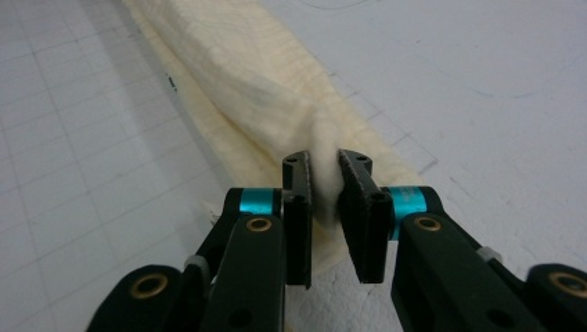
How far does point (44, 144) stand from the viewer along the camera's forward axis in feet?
0.475

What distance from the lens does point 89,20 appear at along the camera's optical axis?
205 millimetres

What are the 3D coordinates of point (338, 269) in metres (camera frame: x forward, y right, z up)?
(0.103, 0.016, -0.036)

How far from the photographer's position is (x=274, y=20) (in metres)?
0.198

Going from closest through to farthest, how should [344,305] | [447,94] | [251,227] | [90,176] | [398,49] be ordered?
1. [251,227]
2. [344,305]
3. [90,176]
4. [447,94]
5. [398,49]

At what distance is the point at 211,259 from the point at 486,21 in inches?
10.31

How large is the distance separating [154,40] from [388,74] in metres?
0.148

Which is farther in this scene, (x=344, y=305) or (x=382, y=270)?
(x=344, y=305)

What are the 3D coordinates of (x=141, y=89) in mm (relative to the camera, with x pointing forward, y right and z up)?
(169, -85, 43)

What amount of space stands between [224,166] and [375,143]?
0.073 meters

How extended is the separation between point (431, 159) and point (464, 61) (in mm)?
91

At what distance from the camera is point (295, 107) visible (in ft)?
0.398

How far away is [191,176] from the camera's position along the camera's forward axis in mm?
138

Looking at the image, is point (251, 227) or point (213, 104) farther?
point (213, 104)

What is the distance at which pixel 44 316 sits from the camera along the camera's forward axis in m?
0.104

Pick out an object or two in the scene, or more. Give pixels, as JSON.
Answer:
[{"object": "cloth", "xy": [236, 62]}]

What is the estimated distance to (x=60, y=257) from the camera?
0.115 metres

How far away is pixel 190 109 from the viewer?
6.11 inches
